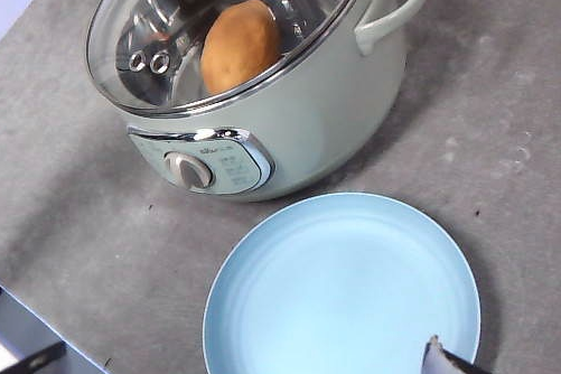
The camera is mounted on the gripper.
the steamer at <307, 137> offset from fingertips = 4.4cm to the right, 2.1cm up and 26.1cm forward
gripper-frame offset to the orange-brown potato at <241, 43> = 0.5cm to the left, 8.6cm up and 32.4cm forward
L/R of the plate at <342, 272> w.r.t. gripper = right
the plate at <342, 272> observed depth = 39.2cm
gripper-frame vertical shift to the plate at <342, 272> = 8.0cm down
